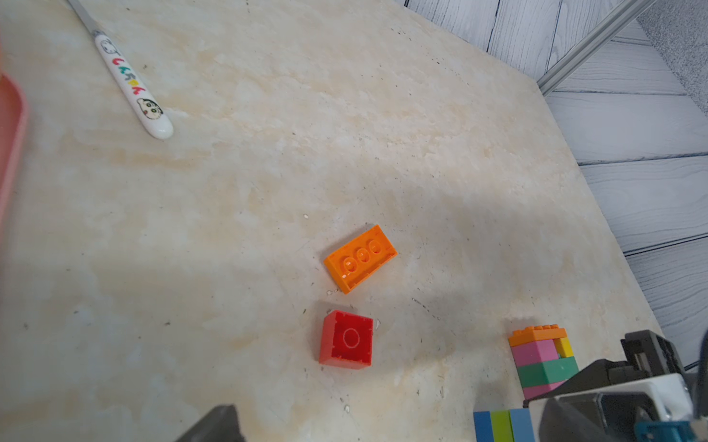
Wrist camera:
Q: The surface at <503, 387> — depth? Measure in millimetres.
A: 297 mm.
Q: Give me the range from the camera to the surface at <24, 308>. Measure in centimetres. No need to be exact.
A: 17 cm.
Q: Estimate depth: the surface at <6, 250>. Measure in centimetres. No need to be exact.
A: 18 cm.
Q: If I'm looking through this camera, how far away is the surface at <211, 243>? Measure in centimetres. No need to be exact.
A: 23 cm.
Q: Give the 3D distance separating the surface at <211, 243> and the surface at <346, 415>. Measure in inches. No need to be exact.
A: 6 in.
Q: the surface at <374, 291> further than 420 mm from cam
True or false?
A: False.
